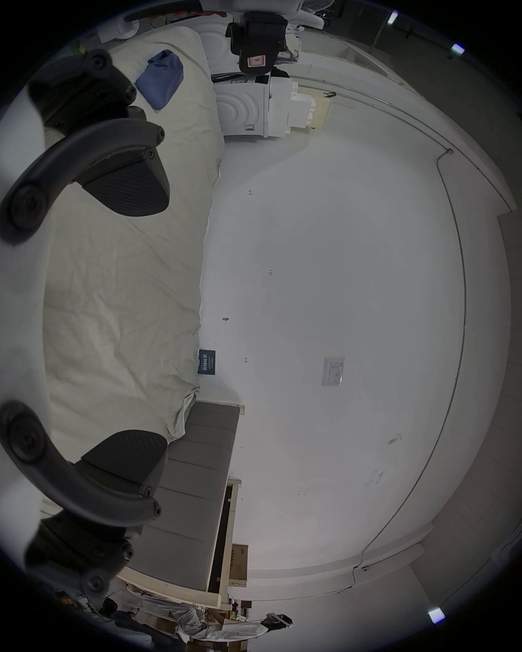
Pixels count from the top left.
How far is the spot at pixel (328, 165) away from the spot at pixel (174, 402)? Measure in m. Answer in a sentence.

The distance separating the spot at pixel (328, 165) and the spot at pixel (174, 402) is roughly 2.06 m.

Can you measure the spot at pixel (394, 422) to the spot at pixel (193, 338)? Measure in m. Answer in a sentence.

The spot at pixel (394, 422) and the spot at pixel (193, 338) sit about 1.87 m from each other.

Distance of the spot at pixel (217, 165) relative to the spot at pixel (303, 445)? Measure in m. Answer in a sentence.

The segment joining the spot at pixel (303, 445) and the spot at pixel (217, 165) has a length of 2.25 m.

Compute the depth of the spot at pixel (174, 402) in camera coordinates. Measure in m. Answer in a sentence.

The camera depth at the spot at pixel (174, 402) is 0.80 m.

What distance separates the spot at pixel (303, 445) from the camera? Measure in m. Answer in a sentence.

In this image, the depth of the spot at pixel (303, 445) is roughly 1.37 m.

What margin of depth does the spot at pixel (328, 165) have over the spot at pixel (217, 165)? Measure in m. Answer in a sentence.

The distance from the camera to the spot at pixel (328, 165) minus the distance to the spot at pixel (217, 165) comes out to 0.18 m.

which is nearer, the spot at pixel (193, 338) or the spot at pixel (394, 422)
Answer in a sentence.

Of the spot at pixel (193, 338) and the spot at pixel (394, 422), the lower depth value goes to the spot at pixel (193, 338).

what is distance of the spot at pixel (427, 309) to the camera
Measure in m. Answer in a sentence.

From the viewpoint of this photo, the spot at pixel (427, 309) is 1.31 m away.

